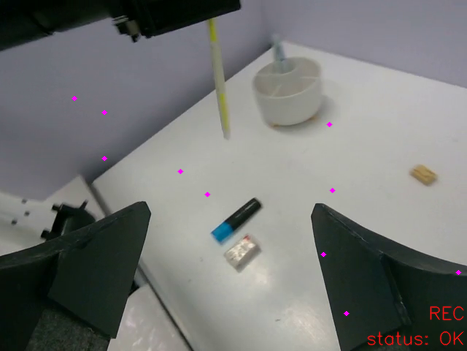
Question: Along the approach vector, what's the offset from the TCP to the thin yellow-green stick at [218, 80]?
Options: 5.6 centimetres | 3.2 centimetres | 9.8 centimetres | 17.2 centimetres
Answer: 17.2 centimetres

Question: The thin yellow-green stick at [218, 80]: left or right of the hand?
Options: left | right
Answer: left

